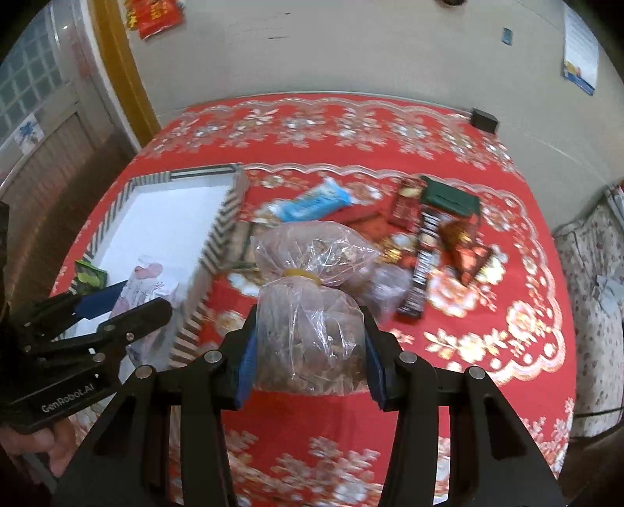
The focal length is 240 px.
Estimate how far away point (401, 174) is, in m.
0.308
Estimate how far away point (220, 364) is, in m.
0.072
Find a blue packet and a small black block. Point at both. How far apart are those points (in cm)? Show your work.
Blue packet: pixel (328, 196), depth: about 26.1 cm
Small black block: pixel (482, 120), depth: about 37.5 cm
Difference in the image plane: about 44.3 cm
Depth difference = 37.5 - 26.1 = 11.4 cm
Distance = sqrt(difference in the image plane^2 + depth difference^2) = sqrt(44.3^2 + 11.4^2) = 45.7 cm
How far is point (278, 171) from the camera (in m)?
0.327
